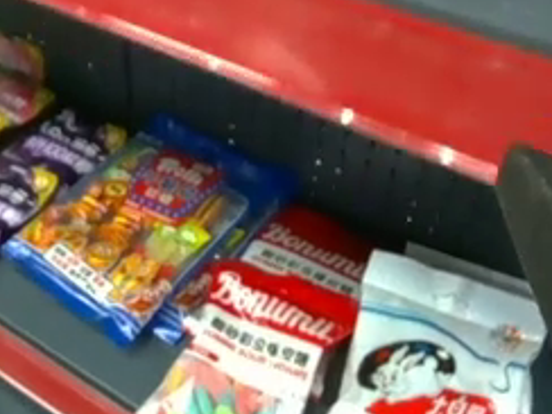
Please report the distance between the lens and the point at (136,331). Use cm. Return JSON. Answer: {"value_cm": 62.2}
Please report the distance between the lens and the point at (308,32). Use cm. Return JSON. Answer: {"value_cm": 26.7}
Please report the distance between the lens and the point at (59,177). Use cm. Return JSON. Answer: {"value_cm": 75.4}
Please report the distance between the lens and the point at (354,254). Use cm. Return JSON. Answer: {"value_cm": 72.3}
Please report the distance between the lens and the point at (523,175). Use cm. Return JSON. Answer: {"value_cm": 12.9}
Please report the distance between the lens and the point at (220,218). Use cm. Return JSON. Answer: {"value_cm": 71.2}
